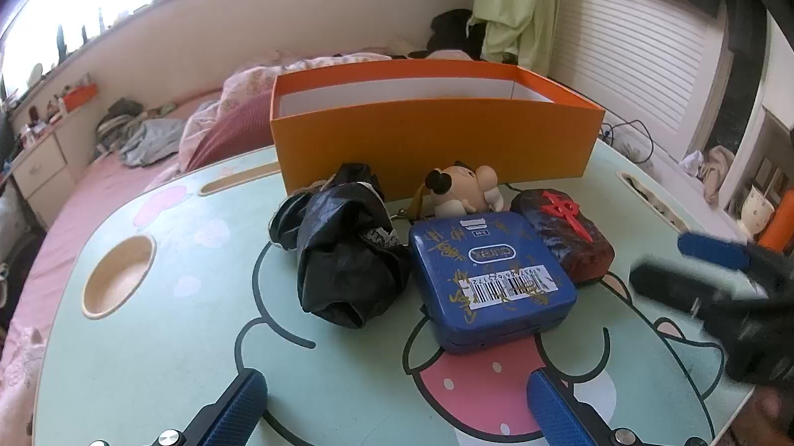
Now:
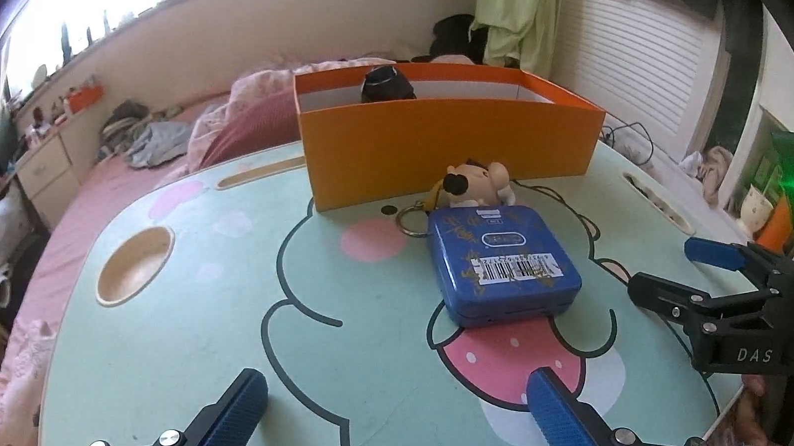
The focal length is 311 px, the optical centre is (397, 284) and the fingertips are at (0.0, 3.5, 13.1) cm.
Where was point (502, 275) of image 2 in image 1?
[494, 296]
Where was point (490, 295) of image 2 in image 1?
[482, 321]
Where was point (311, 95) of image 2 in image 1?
[297, 95]
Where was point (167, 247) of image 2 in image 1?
[148, 258]
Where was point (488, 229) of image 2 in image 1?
[474, 243]
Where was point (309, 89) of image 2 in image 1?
[295, 89]
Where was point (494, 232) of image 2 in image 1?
[481, 246]
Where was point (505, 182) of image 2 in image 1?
[493, 185]
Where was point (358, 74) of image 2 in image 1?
[347, 72]
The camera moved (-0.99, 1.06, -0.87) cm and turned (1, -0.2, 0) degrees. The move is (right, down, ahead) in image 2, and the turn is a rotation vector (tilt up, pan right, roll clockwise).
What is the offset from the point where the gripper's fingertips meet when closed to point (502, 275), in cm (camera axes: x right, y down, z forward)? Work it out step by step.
Match in image 1: (494, 296)
Lens distortion: small
Without the rotation = (494, 296) rotated by (-1, 0.2, 0) degrees = (495, 301)
Disparity in y = 301 - 275 = 26 px
Pixels from centre = 301 - 284 = 17 px
Depth = (focal length × move down - pixels from centre × move ahead) / disparity = (311 × 1.06 - 17 × (-0.87)) / 26 = (329.66 - (-14.79)) / 26 = 344.45 / 26 = 13.2 cm
Right of the camera ≈ 4.7 cm
Down from the camera ≈ -0.4 cm
Offset = (right, down, depth) - fingertips = (4.7, -0.4, 13.2) - (0.0, 3.5, 13.1) = (4.7, -3.9, 0.1) cm
Between the fingers? no
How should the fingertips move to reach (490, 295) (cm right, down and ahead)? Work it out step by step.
Match in image 1: (482, 321)
Lens distortion: small
Without the rotation = (482, 321) rotated by (-1, 0.2, 0) degrees = (483, 327)
Disparity in y = 327 - 295 = 32 px
Pixels from centre = 327 - 284 = 43 px
Depth = (focal length × move down - pixels from centre × move ahead) / disparity = (311 × 1.06 - 43 × (-0.87)) / 32 = (329.66 - (-37.41)) / 32 = 367.07 / 32 = 11.5 cm
Right of the camera = (x - centre x) × depth / focal length = (490 - 397) × 11.5 / 311 = 3.4 cm
Down from the camera = (y - centre y) × depth / focal length = (295 - 284) × 11.5 / 311 = 0.4 cm
Offset = (right, down, depth) - fingertips = (3.4, 0.4, 11.5) - (0.0, 3.5, 13.1) = (3.4, -3.1, -1.6) cm
Between the fingers? no
